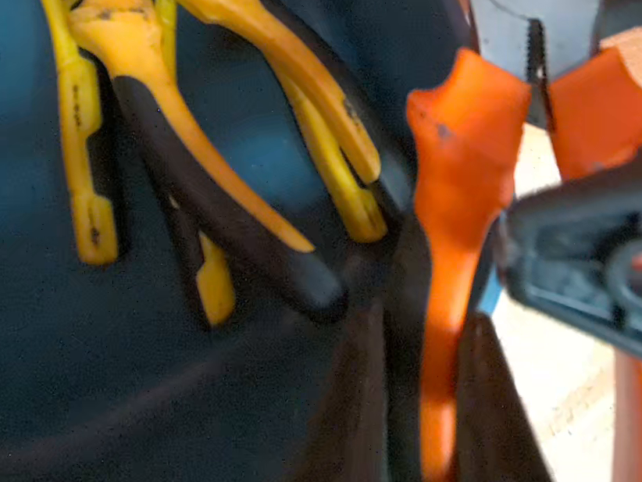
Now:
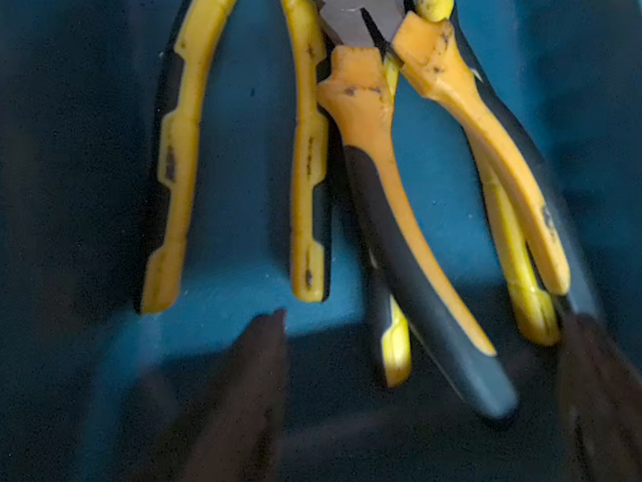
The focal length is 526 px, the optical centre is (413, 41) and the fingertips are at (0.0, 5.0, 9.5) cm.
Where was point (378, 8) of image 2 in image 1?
out of view
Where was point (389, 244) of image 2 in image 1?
[182, 172]
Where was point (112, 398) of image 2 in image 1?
out of view
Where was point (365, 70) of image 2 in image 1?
out of view
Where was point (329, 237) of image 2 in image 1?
[119, 190]
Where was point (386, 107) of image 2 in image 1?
[157, 30]
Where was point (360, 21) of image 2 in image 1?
out of view
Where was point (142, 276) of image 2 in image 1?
out of view
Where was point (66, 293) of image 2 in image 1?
out of view
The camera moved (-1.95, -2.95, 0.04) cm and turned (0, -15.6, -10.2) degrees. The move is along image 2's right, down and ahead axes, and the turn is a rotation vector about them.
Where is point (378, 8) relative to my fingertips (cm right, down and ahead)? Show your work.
Match in image 1: out of view, so can't triangulate
Estimated depth ≈ 16.3 cm
Right of the camera = (x - centre x) * depth / focal length = (378 - 413) * 16.3 / 526 = -1.1 cm
Down from the camera = (y - centre y) * depth / focal length = (8 - 41) * 16.3 / 526 = -1.0 cm
From the fingertips = (right, down, depth) - fingertips = (-1.1, -1.0, 16.3) - (0.0, 5.0, 9.5) = (-1.1, -6.0, 6.8) cm
Between the fingers? no
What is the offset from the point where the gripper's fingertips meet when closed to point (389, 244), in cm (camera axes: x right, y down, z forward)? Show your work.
Match in image 1: (182, 172)
Lens distortion: small
Without the rotation = (182, 172) rotated by (0, 15.6, 10.2) degrees = (320, 134)
Disparity in y = 134 - 244 = -110 px
Pixels from centre = 134 - 41 = 93 px
Depth = (focal length * move down - pixels from centre * move ahead) / disparity = (526 * (-2.95) - 93 * 0.04) / (-110) = (-1551.7 - 3.72) / (-110) = -1555.42 / (-110) = 14.1 cm
Right of the camera ≈ -0.6 cm
Down from the camera ≈ 5.1 cm
From the fingertips = (right, down, depth) - fingertips = (-0.6, 5.1, 14.1) - (0.0, 5.0, 9.5) = (-0.6, 0.1, 4.6) cm
Between the fingers? no
